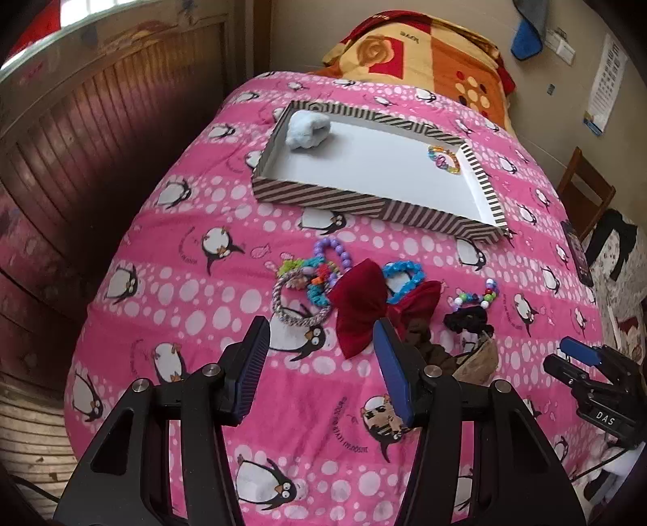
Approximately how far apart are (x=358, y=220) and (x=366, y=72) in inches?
18.76

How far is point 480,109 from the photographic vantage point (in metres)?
0.465

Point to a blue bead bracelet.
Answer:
[404,275]

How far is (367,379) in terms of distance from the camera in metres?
0.194

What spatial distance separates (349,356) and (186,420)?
0.160 meters

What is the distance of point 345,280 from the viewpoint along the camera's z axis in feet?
0.604

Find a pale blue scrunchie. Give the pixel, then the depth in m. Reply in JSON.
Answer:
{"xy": [307, 130], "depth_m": 0.296}

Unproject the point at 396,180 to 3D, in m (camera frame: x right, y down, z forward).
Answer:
(0.106, -0.118, 0.324)

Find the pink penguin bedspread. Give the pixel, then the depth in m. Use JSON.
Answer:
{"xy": [194, 308], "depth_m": 0.205}

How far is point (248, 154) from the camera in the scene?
314mm

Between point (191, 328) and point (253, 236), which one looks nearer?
point (191, 328)

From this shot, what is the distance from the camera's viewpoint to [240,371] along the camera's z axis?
0.079m

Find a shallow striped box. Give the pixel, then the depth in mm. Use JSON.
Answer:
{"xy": [364, 202], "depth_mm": 259}

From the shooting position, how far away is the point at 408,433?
0.167 m

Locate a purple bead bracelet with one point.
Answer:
(336,247)

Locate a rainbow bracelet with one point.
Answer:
(444, 159)

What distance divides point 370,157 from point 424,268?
19.0 centimetres

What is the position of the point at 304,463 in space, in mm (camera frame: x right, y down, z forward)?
(-13, 156, 150)

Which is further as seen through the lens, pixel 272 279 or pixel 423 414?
pixel 272 279

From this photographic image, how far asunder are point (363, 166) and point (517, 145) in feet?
1.673

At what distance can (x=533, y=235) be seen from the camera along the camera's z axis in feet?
1.052

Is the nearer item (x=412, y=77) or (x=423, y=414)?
(x=423, y=414)

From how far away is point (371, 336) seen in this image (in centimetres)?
20.4
